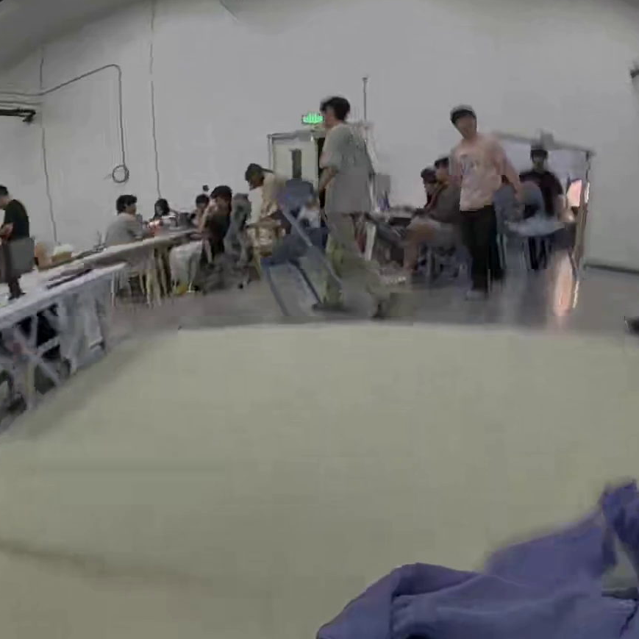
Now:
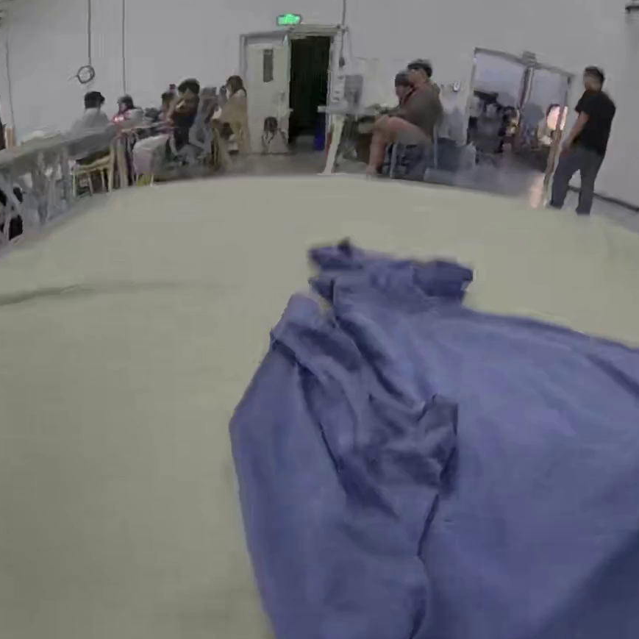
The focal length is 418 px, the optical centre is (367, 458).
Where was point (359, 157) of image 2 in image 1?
[392, 258]
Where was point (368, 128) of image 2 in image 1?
[400, 230]
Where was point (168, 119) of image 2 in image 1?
[202, 226]
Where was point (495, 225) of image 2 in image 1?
[573, 400]
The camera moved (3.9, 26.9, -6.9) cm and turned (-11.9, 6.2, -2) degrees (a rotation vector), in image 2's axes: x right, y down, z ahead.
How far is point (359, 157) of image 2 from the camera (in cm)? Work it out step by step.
In image 1: (392, 258)
Lens distortion: too large to triangulate
Depth ≈ 380.2 cm
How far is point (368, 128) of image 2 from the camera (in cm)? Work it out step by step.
In image 1: (400, 230)
Lens distortion: too large to triangulate
Depth ≈ 339.6 cm
